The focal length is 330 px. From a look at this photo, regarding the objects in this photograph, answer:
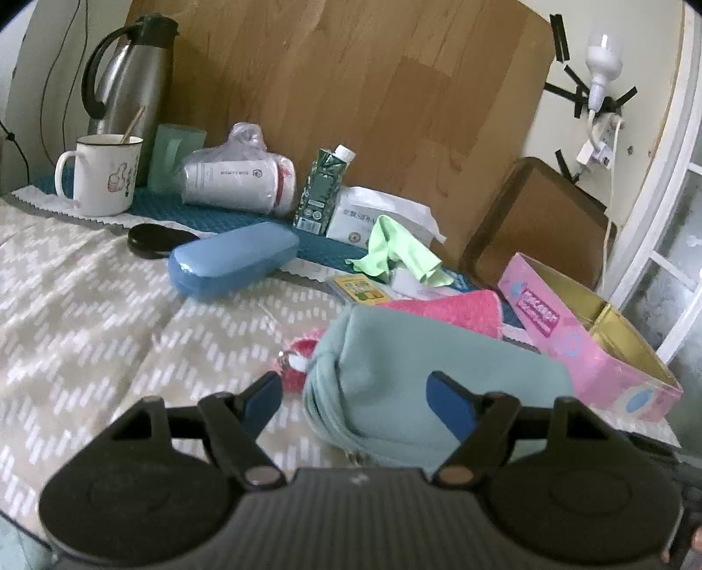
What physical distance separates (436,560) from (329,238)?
17.18 inches

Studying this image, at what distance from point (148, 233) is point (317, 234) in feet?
0.793

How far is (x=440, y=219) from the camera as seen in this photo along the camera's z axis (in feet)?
1.868

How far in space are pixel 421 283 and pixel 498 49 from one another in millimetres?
448

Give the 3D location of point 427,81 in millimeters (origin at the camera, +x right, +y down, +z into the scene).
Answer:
(109, -352, 431)

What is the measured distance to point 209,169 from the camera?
0.365 meters

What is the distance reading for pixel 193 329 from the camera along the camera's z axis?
8.05 inches

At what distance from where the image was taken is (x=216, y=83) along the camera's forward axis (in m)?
0.397

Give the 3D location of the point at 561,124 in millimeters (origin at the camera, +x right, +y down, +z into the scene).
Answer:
(398, -345, 481)

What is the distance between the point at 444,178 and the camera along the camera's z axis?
52.8 centimetres

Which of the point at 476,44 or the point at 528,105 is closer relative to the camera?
the point at 476,44

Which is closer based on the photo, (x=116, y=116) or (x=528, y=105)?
(x=116, y=116)

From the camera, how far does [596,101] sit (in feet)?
1.248

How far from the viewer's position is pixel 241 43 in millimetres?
365

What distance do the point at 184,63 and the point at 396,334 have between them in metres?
0.534

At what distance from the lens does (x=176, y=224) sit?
0.314 meters

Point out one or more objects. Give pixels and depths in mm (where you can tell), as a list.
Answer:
- patterned tabletop [88, 307]: 170 mm
- pouch [421, 373]
- blue case [233, 259]: 242 mm
